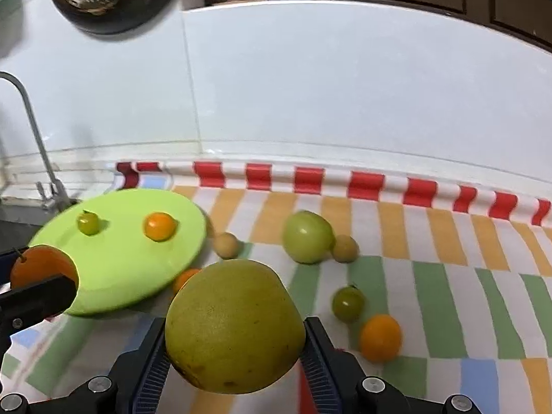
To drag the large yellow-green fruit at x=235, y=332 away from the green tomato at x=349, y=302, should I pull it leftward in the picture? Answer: Yes.
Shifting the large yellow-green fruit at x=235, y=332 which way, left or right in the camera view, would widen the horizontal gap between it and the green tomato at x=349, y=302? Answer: Left.
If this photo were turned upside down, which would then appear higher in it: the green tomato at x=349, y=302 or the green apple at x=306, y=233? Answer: The green tomato.
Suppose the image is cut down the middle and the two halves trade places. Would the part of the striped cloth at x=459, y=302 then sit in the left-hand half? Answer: Yes.
